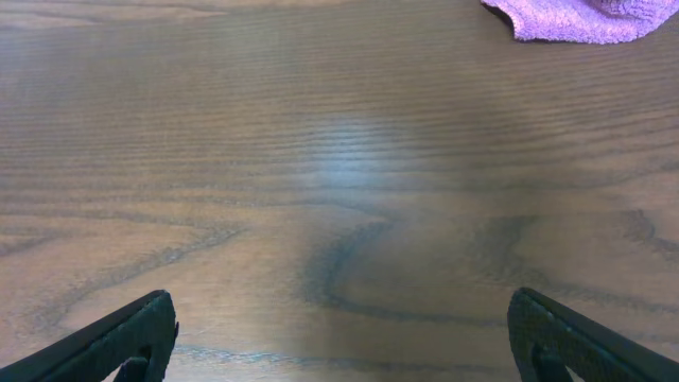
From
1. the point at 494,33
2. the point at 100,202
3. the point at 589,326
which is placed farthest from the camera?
the point at 494,33

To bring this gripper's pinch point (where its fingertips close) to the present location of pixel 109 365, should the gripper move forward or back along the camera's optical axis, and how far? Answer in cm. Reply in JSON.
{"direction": "back", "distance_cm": 2.4}

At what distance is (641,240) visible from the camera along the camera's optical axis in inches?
6.98

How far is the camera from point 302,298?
0.578 ft

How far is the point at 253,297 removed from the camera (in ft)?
0.584

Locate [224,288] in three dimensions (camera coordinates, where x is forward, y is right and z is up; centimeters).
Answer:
(18.1, -5.9, -5.2)

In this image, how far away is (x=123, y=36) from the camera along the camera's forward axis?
0.268 m

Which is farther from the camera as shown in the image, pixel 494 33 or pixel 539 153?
pixel 494 33

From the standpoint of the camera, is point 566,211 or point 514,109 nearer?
point 566,211

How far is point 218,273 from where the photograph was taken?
18.4 centimetres

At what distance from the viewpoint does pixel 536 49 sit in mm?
236

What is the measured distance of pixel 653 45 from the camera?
0.759 ft

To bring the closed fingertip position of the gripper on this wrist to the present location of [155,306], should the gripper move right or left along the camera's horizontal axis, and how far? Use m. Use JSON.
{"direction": "left", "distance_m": 0.046}

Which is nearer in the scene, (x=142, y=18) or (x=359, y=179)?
(x=359, y=179)

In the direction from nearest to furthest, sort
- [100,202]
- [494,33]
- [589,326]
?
[589,326], [100,202], [494,33]

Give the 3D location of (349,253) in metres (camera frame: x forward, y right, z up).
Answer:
(0.185, 0.007, -0.034)

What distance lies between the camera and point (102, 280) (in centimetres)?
18.7

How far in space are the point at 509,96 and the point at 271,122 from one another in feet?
0.510

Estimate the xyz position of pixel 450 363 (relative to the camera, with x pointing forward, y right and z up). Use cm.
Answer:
(15.9, 5.3, -8.1)

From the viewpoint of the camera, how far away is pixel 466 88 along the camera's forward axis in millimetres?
226

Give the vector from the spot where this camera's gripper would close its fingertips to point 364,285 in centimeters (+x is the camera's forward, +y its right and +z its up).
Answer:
(8.2, 1.5, -1.5)

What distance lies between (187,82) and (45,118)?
0.101 meters

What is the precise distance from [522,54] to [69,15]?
35.6 cm

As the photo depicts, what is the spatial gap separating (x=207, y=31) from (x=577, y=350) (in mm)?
291

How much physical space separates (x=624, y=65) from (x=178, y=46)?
314 mm

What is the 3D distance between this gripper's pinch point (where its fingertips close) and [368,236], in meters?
0.095

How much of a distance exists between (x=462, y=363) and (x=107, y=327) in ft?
0.483
